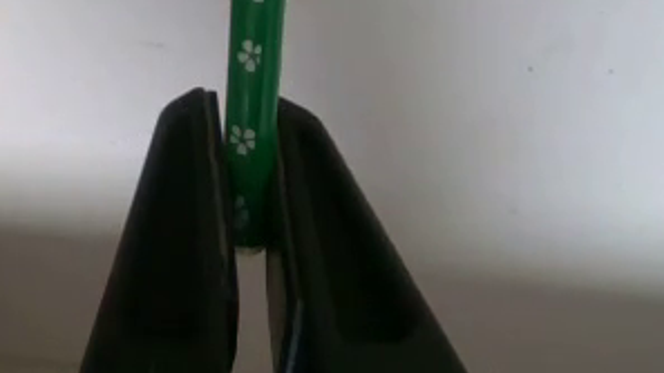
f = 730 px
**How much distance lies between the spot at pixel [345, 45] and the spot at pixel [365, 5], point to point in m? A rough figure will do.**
I get 0.01 m.

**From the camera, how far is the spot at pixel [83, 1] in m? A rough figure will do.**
Depth: 0.17 m.

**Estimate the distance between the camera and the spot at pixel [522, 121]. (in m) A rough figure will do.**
Roughly 0.20 m from the viewpoint.

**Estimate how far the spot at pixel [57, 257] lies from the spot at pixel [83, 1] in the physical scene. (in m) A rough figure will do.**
My estimate is 0.08 m.

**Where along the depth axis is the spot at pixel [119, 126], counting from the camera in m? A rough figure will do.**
Approximately 0.19 m.

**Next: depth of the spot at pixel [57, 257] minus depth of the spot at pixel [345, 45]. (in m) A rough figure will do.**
0.03 m farther.

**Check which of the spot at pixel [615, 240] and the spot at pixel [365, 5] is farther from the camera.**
The farther one is the spot at pixel [615, 240].

